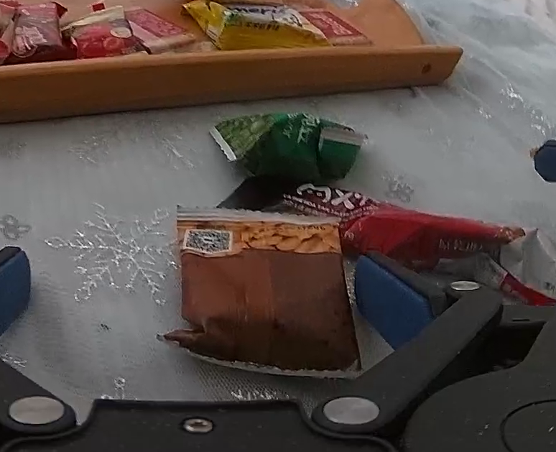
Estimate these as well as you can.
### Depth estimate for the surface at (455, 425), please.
0.063 m.

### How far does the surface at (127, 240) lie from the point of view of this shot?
0.175 m.

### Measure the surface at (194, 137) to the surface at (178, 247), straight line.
0.079 m.

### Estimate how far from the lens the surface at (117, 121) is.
0.230 m.

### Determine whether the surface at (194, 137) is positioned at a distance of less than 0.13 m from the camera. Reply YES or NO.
NO.

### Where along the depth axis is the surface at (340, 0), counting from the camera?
0.403 m.

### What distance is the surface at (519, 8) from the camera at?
0.553 m.

